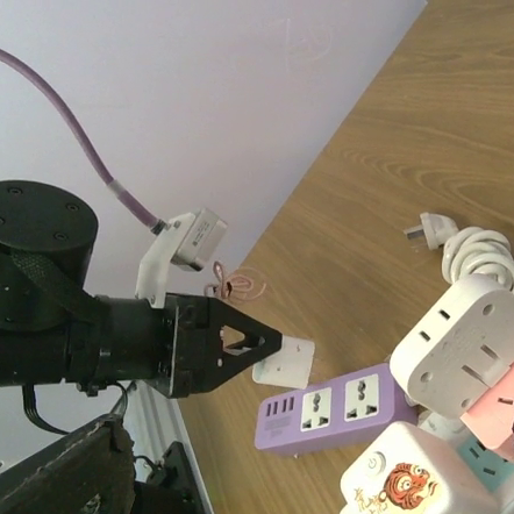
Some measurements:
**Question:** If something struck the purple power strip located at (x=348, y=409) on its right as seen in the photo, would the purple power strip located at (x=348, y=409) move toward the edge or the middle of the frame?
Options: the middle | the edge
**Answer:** the middle

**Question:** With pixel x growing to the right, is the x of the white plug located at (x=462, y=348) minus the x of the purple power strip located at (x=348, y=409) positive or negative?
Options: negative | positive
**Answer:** positive

